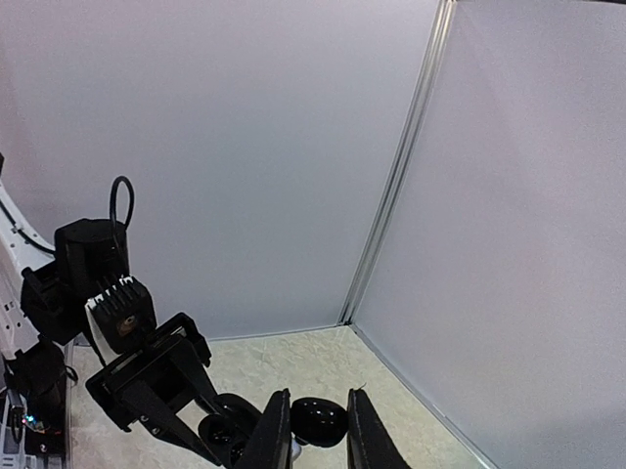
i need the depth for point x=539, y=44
Depth: 49.3 cm.
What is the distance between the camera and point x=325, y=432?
Roughly 8.5 cm from the viewpoint.
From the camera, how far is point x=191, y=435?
17.4 cm or so.
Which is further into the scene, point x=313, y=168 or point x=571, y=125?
Point x=313, y=168, by depth.
